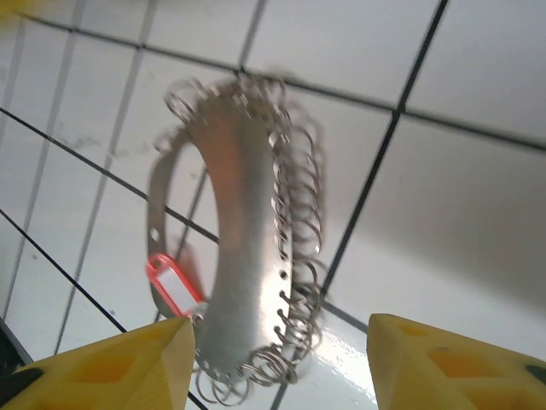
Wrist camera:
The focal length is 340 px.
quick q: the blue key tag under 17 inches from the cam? I can't tell, because I don't see any blue key tag.
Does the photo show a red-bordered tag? Yes
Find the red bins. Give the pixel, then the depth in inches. I don't see any red bins in this image.
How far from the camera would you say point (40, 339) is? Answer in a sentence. From where the picture was taken, point (40, 339) is about 12.2 inches away.
